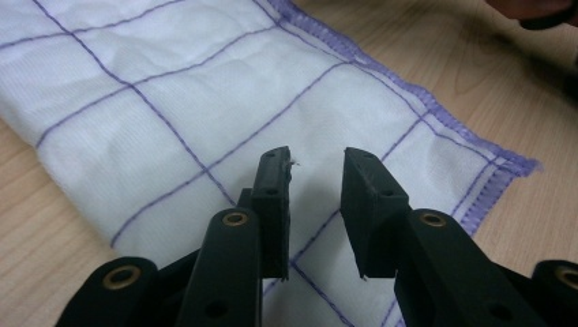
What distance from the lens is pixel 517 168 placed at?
140 millimetres

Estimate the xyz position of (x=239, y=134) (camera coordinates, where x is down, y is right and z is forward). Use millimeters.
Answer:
(-13, -22, 130)

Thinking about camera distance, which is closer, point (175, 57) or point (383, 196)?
point (383, 196)

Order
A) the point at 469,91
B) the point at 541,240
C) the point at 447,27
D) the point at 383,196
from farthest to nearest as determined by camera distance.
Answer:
the point at 447,27, the point at 469,91, the point at 541,240, the point at 383,196

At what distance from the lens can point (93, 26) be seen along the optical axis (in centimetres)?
13.7

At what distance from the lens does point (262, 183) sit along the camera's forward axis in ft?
0.260

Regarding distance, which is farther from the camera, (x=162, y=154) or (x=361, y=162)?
(x=162, y=154)

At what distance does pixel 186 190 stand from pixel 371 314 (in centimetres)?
8.2

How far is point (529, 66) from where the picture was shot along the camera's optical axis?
6.99 inches

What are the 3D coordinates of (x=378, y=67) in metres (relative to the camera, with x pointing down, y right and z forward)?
(-0.052, 0.048, 0.158)

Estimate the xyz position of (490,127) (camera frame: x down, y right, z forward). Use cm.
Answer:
(-1.9, 10.3, 15.1)

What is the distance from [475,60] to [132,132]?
18.7 centimetres

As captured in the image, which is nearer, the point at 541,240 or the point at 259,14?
the point at 541,240

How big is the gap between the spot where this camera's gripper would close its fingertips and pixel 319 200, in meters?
0.010

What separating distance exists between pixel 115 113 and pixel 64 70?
0.032 m

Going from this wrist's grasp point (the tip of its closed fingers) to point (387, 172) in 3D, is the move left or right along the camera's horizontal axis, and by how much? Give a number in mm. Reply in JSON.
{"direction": "right", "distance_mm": 18}

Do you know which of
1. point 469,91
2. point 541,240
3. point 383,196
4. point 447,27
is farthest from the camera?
point 447,27

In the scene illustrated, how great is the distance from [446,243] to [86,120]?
0.395 feet

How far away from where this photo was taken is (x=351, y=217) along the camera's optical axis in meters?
0.089

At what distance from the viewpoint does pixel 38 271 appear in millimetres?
98

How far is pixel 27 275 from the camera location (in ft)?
0.318

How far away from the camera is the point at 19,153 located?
11.6cm

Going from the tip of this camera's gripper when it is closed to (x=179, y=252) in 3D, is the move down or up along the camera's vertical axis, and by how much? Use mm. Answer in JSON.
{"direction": "down", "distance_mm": 24}

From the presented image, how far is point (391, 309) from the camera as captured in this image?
105mm

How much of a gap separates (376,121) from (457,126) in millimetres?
41

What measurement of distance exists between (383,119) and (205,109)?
0.083 metres

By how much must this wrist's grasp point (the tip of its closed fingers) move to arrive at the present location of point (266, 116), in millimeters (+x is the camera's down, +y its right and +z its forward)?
(-29, -20, 23)
